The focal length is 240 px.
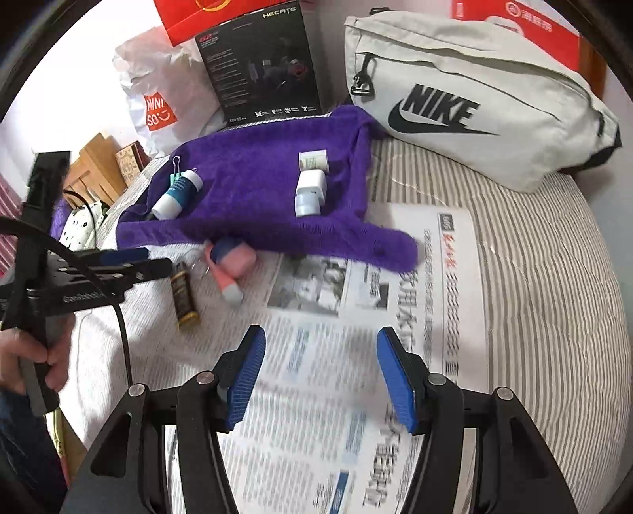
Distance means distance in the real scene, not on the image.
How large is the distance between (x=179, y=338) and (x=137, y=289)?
0.353 feet

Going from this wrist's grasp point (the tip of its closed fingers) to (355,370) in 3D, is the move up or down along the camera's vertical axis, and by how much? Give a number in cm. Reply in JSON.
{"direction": "down", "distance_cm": 3.3}

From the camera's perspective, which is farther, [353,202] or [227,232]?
[227,232]

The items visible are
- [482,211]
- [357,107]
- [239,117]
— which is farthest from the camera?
[239,117]

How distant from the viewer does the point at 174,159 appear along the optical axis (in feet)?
1.013

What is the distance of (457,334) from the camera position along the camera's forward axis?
15.4 centimetres

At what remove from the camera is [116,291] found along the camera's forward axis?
12.2 cm

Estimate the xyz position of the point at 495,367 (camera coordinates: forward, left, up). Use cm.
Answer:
(13.6, -12.9, -7.3)

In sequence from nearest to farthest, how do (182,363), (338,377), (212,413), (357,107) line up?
1. (212,413)
2. (338,377)
3. (182,363)
4. (357,107)

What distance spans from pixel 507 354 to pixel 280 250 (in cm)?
21.6

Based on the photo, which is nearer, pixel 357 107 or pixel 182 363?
pixel 182 363

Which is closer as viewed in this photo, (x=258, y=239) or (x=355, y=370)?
(x=355, y=370)

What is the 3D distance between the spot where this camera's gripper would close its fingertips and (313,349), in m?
0.047

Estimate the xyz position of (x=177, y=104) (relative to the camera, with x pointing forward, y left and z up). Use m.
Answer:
(0.320, 0.272, 0.312)

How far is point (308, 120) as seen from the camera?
0.302 m

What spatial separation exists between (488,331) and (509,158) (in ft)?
0.657

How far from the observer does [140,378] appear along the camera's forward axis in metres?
0.169

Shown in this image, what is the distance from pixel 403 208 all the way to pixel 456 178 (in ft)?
0.321

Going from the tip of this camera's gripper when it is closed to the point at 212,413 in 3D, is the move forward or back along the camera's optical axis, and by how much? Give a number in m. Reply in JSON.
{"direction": "back", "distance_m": 0.067}

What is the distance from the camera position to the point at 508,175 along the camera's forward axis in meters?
0.212

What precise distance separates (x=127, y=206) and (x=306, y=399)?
489mm

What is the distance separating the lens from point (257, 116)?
1.333 ft

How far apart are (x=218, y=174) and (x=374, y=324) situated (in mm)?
300

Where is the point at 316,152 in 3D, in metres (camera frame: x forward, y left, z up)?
(0.252, 0.005, 0.132)

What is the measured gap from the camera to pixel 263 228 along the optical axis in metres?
0.204

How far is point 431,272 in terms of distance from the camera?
0.184 meters

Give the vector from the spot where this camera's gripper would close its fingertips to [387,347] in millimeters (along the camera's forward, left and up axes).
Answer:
(-28, -28, 2)
